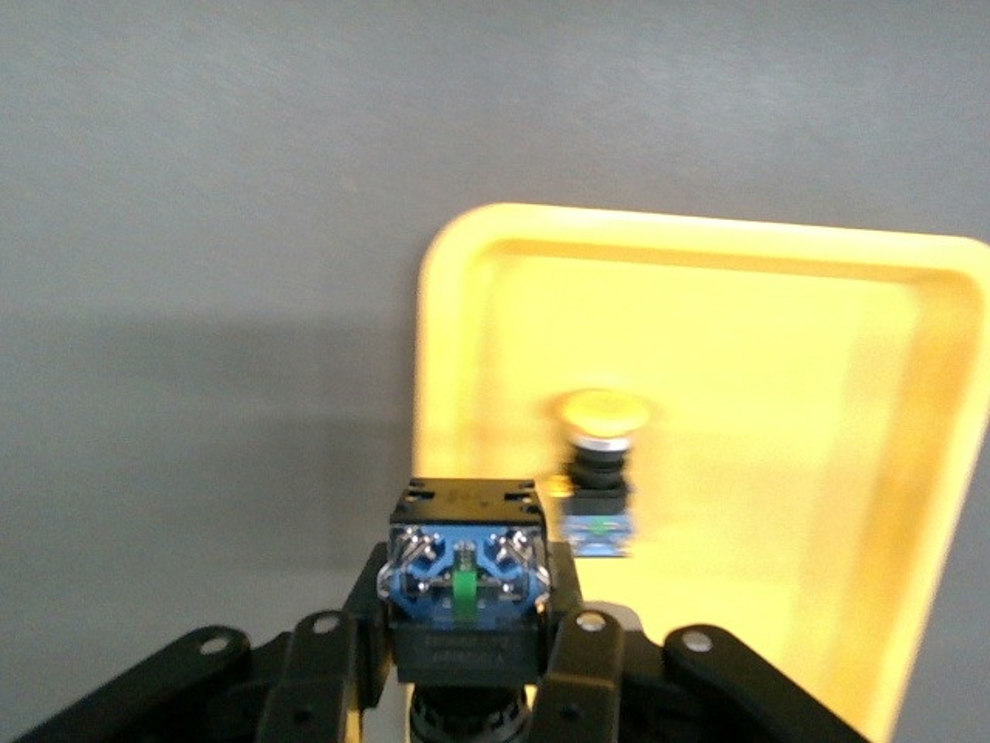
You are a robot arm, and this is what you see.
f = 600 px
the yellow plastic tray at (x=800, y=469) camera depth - 31.6 centimeters.
